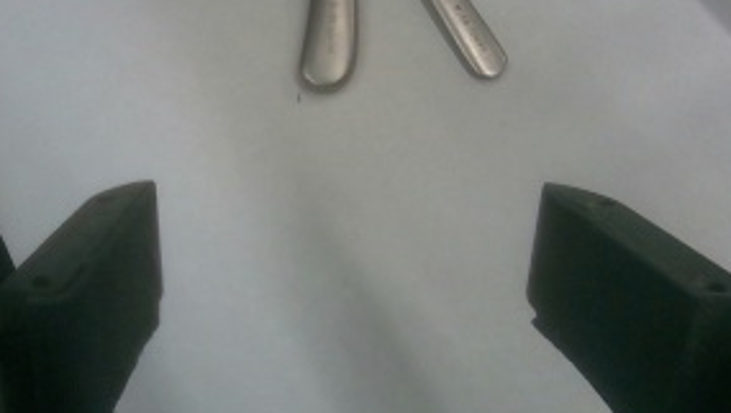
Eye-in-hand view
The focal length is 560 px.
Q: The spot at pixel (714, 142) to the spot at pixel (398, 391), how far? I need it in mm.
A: My estimate is 130 millimeters.
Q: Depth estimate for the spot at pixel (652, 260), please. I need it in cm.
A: Approximately 7.9 centimeters.
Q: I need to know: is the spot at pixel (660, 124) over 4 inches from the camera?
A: yes
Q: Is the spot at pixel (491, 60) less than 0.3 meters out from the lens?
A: yes
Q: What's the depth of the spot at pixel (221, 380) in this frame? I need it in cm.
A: I'd say 15.9 centimeters.
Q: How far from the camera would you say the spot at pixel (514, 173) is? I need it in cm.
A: 18.4 centimeters from the camera.
